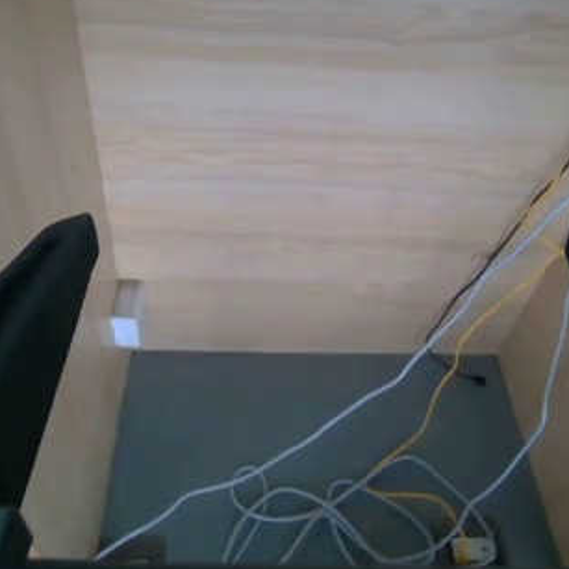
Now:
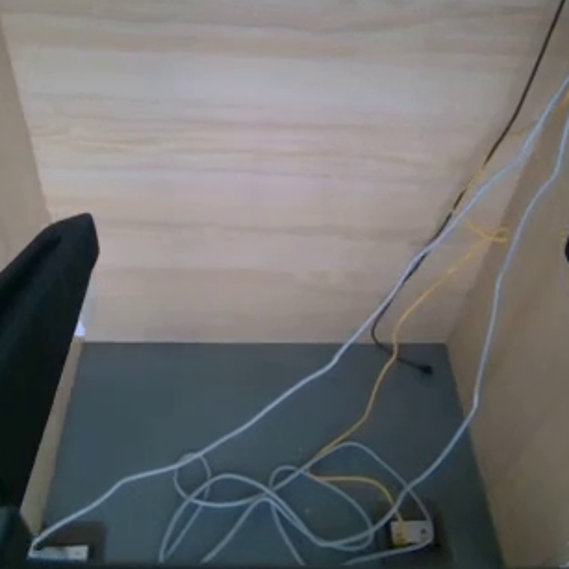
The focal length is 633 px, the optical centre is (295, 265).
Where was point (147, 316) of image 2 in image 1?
[199, 326]
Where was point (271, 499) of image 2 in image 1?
[330, 514]
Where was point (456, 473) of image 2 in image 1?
[515, 489]
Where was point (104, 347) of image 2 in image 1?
[160, 356]
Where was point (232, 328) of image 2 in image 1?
[284, 339]
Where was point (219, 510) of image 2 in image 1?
[278, 525]
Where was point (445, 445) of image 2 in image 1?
[504, 459]
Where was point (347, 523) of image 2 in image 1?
[408, 540]
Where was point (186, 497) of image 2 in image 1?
[244, 512]
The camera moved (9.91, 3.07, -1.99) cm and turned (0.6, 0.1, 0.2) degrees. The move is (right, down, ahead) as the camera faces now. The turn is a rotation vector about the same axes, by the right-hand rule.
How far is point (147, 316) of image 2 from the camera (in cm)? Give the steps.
Match in image 1: (199, 326)
Lens distortion: small
With the camera's turn undone = (199, 326) rotated by (-0.6, -0.1, -0.2) degrees = (198, 333)
Disparity in x = 198 - 147 = 51 px
Pixels from centre = 198 - 295 = -97 px
Depth = (focal length · move right - pixels from centre · move ahead) / disparity = (633 · 9.91 - (-97) · (-1.99)) / 51 = (6273.03 - 193.03) / 51 = 6080 / 51 = 119.2 cm
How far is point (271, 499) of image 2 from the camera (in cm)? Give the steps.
Match in image 1: (330, 514)
Lens distortion: small
With the camera's turn undone = (330, 514) rotated by (-0.6, -0.1, -0.2) degrees = (330, 522)
Disparity in x = 330 - 271 = 59 px
Pixels from centre = 330 - 295 = 35 px
Depth = (focal length · move right - pixels from centre · move ahead) / disparity = (633 · 9.91 - 35 · (-1.99)) / 59 = (6273.03 - (-69.65)) / 59 = 6342.68 / 59 = 107.5 cm
